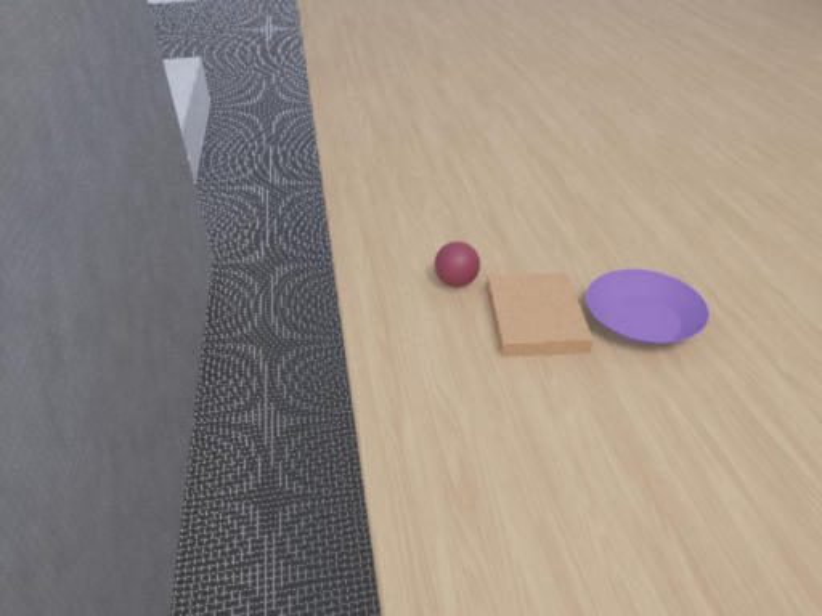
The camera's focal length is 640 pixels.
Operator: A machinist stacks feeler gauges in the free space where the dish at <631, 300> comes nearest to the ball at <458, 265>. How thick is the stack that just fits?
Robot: 9.7 cm
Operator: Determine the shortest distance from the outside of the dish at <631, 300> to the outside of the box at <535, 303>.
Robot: 0.6 cm
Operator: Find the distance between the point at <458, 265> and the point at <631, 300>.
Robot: 15.9 cm
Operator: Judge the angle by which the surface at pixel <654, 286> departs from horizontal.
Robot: 44°
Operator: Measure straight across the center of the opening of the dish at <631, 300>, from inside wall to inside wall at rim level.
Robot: 9.8 cm
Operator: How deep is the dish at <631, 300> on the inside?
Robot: 1.7 cm
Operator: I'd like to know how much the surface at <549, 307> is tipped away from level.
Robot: 0°
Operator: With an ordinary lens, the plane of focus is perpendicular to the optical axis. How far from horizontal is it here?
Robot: 51°
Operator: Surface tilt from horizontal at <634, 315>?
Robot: 0°
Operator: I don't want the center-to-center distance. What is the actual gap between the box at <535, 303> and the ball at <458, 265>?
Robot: 0.8 cm
